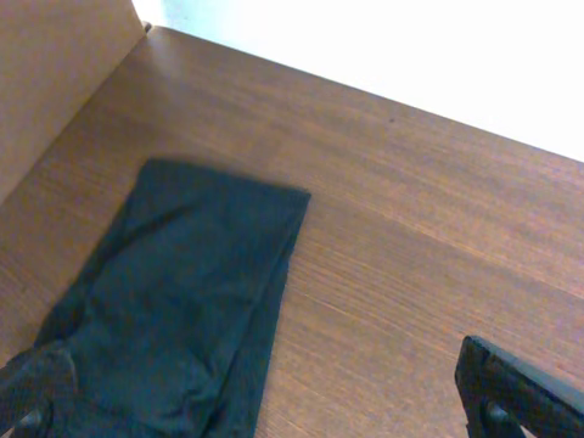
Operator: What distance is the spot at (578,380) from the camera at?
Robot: 0.344 m
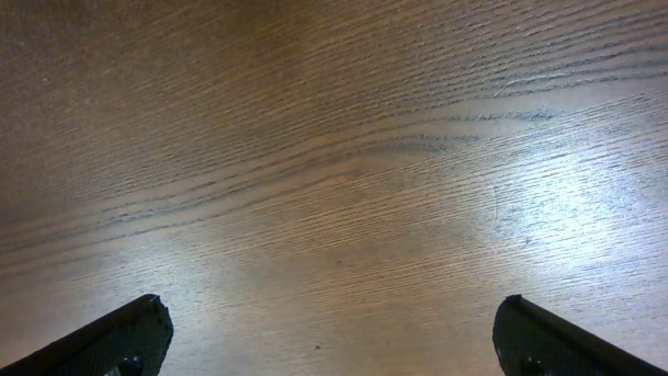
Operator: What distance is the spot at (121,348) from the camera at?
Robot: 0.076 m
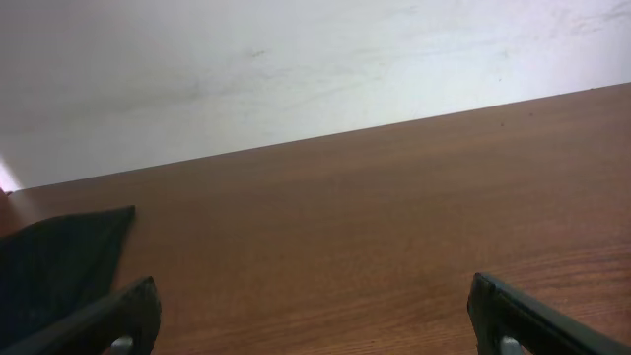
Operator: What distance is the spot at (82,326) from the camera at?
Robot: 0.065 m
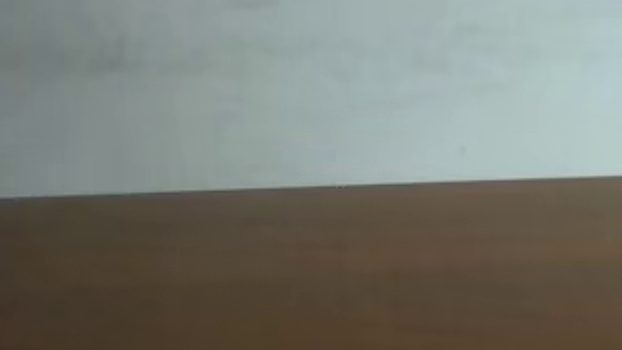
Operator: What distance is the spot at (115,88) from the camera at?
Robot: 0.617 m
